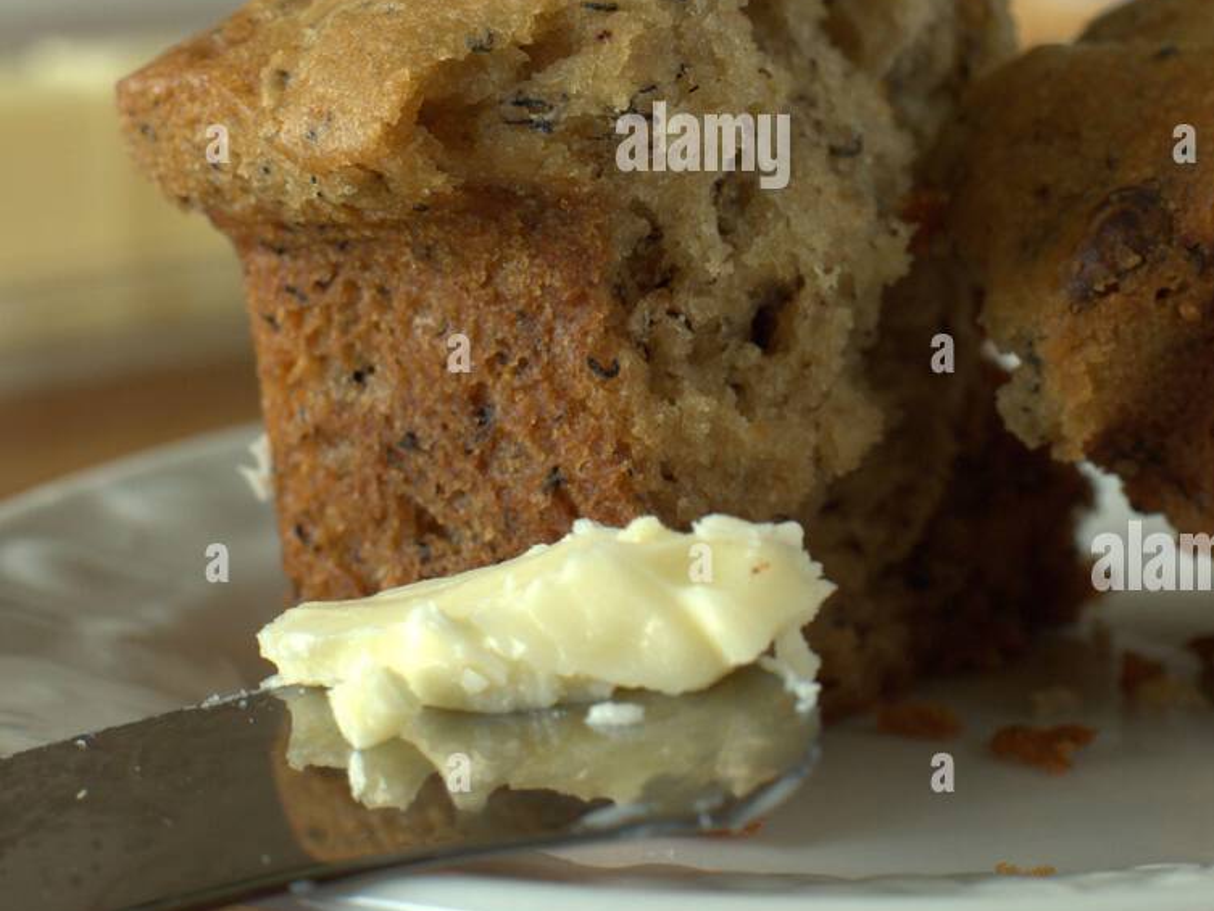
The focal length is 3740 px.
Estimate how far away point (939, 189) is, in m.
0.312
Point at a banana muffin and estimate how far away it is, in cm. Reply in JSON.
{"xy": [610, 220], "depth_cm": 27.9}
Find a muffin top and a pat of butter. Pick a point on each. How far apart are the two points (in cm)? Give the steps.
Muffin top: at (597, 4), depth ≈ 27.6 cm
Pat of butter: at (558, 624), depth ≈ 26.1 cm
Offset across the image ≈ 4.4 cm
Depth offset = 27.6 − 26.1 = 1.5 cm
Straight-line distance = √(offset across the image² + depth offset²) = √(4.4² + 1.5²) = 4.6 cm
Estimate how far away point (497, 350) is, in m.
0.287
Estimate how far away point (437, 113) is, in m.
0.275
